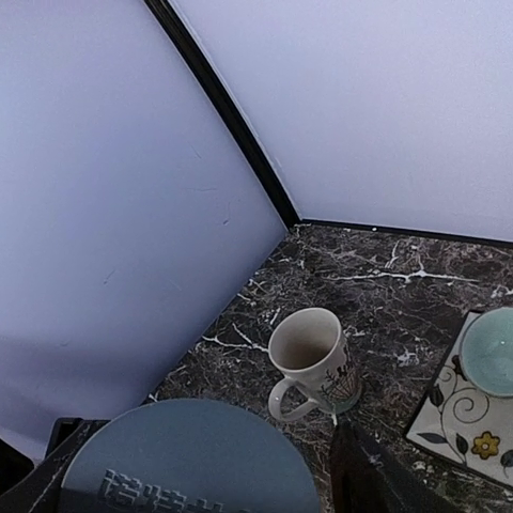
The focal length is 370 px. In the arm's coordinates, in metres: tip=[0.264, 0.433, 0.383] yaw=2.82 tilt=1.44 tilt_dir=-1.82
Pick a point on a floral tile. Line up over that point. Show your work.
Floral tile: at (510, 440)
Spot straight below the gripper: (220, 443)
Gap right in the image ≈ 0.167 m
Gap up in the image ≈ 0.071 m
Image right, in the arm's axes = (cos(yaw), sin(yaw)) = (cos(2.82), sin(2.82)) = (-0.949, 0.316)
Image up, in the arm's axes = (-sin(yaw), cos(yaw)) = (-0.316, -0.949)
Move = gap right × image right + gap up × image up = 0.167 × (-0.949, 0.316) + 0.071 × (-0.316, -0.949) = (-0.181, -0.015) m
Goal = tip + move = (0.264, 0.433) + (-0.181, -0.015) = (0.083, 0.418) m
Distance to move = √((-0.181)² + (-0.015)²) = 0.182 m
Lined up to begin with (within 0.02 m)? 0.182 ≥ 0.02, so no
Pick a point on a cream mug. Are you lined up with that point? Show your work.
Cream mug: at (308, 344)
Spot straight below the gripper: (220, 443)
Gap right in the image ≈ -0.024 m, ignoring height (the point only appears right of the landing spot because of the viewpoint)
Gap up in the image ≈ 0.261 m
Image right, in the arm's axes = (cos(yaw), sin(yaw)) = (cos(2.82), sin(2.82)) = (-0.949, 0.316)
Image up, in the arm's axes = (-sin(yaw), cos(yaw)) = (-0.316, -0.949)
Move = gap right × image right + gap up × image up = -0.024 × (-0.949, 0.316) + 0.261 × (-0.316, -0.949) = (-0.060, -0.255) m
Goal = tip + move = (0.264, 0.433) + (-0.060, -0.255) = (0.204, 0.178) m
Distance to move = √((-0.060)² + (-0.255)²) = 0.262 m
Lined up (within 0.02 m)? 0.262 ≥ 0.02, so no
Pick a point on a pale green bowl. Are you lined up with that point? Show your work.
Pale green bowl: at (508, 353)
Spot straight below the gripper: (220, 443)
Gap right in the image ≈ 0.208 m
Gap up in the image ≈ 0.164 m
Image right, in the arm's axes = (cos(yaw), sin(yaw)) = (cos(2.82), sin(2.82)) = (-0.949, 0.316)
Image up, in the arm's axes = (-sin(yaw), cos(yaw)) = (-0.316, -0.949)
Move = gap right × image right + gap up × image up = 0.208 × (-0.949, 0.316) + 0.164 × (-0.316, -0.949) = (-0.249, -0.090) m
Goal = tip + move = (0.264, 0.433) + (-0.249, -0.090) = (0.015, 0.343) m
Distance to move = √((-0.249)² + (-0.090)²) = 0.265 m
Lined up (within 0.02 m)? 0.265 ≥ 0.02, so no
